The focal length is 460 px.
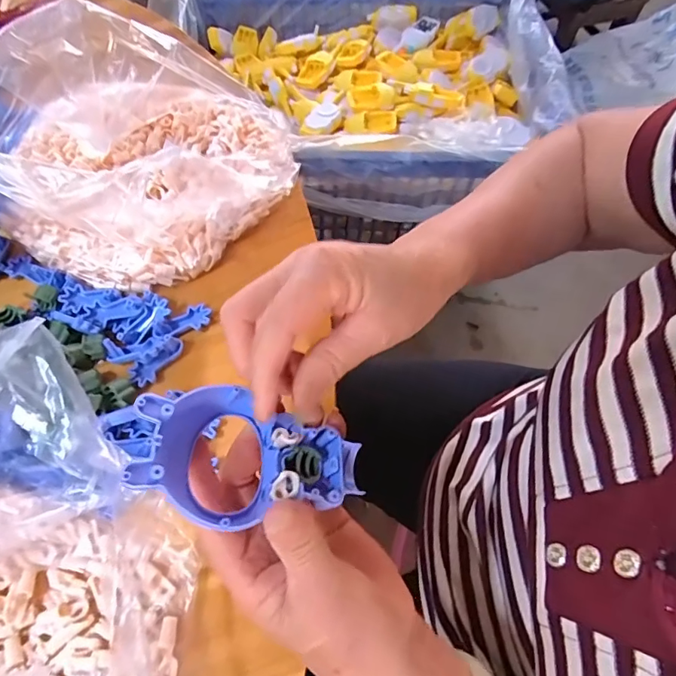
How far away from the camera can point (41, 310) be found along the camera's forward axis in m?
0.302

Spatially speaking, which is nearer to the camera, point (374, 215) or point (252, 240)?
point (252, 240)

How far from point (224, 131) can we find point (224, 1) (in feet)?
3.508

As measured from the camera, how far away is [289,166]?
0.348 meters

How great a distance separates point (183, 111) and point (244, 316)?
0.258m

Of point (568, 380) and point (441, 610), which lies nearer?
point (568, 380)

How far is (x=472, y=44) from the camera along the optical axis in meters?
1.129

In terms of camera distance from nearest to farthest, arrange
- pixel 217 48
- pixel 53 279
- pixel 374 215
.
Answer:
pixel 53 279
pixel 374 215
pixel 217 48

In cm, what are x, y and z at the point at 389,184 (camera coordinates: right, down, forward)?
(9.8, -30.5, 89.8)

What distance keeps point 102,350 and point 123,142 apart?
183mm

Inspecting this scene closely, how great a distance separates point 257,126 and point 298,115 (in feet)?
2.459

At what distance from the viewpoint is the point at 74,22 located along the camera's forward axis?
291mm

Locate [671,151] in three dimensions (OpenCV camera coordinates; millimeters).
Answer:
(183, -103, 260)

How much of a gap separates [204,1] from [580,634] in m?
1.451

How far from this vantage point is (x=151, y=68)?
338 millimetres

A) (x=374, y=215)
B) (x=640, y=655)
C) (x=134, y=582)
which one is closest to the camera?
(x=640, y=655)

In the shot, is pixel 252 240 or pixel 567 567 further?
pixel 252 240

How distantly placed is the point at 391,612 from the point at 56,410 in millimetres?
181

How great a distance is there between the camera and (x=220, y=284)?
1.096ft

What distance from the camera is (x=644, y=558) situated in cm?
20.9

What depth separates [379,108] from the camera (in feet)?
3.288

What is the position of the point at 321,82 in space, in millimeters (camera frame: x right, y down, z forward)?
(-43, -620, 1081)

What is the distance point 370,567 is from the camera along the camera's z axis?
232 mm
